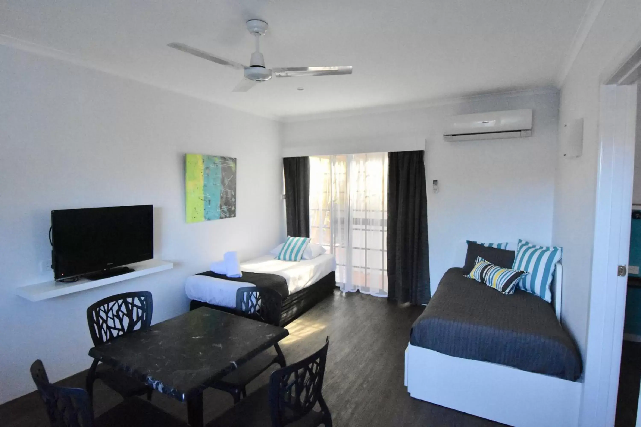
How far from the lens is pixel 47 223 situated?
260cm

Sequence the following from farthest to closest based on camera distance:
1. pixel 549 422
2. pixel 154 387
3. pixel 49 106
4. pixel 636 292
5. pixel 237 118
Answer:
pixel 237 118 → pixel 636 292 → pixel 49 106 → pixel 549 422 → pixel 154 387

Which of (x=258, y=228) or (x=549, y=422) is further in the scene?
(x=258, y=228)

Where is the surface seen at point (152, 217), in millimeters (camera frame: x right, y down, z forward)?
(-1612, 40, 3244)

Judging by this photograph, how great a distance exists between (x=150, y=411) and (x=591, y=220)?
258cm

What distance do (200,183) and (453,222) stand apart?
3037 millimetres

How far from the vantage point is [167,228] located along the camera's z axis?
3531mm

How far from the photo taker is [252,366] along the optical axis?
214 centimetres

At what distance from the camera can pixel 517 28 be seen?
2.21 metres

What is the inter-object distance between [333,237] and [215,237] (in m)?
1.70

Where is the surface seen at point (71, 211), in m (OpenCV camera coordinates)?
(-1.93, -0.01, 2.61)

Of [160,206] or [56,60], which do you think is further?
[160,206]

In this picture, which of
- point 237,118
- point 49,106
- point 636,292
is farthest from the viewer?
point 237,118

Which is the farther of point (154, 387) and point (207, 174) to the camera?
point (207, 174)

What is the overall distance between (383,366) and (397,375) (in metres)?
0.15

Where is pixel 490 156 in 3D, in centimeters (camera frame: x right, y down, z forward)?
(196, -66, 389)

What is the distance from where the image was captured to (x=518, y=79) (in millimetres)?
3314

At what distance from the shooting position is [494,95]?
3.83 metres

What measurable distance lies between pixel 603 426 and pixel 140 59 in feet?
13.0

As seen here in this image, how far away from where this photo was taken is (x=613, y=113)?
5.75ft

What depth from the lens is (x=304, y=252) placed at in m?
4.59

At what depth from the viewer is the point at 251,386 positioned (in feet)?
8.77

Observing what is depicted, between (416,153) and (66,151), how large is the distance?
3.60 metres
